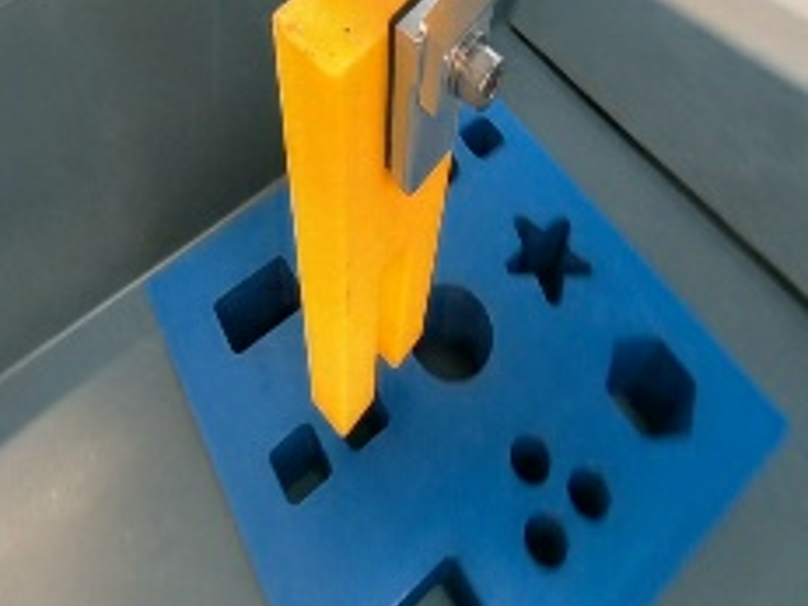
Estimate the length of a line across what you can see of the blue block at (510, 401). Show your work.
True span ≈ 23.5 cm
Endpoints: (235, 511), (700, 326)
Apparent span = √((700 − 235)² + (511 − 326)²) = 500 px
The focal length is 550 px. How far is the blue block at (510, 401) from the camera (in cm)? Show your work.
Depth = focal length × true span / apparent span = 550 × 23.5 / 500 = 25.9 cm
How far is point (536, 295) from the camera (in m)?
0.28
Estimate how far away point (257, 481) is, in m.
0.24
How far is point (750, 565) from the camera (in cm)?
26.8
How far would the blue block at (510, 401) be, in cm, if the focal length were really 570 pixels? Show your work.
Depth = focal length × true span / apparent span = 570 × 23.5 / 500 = 26.8 cm
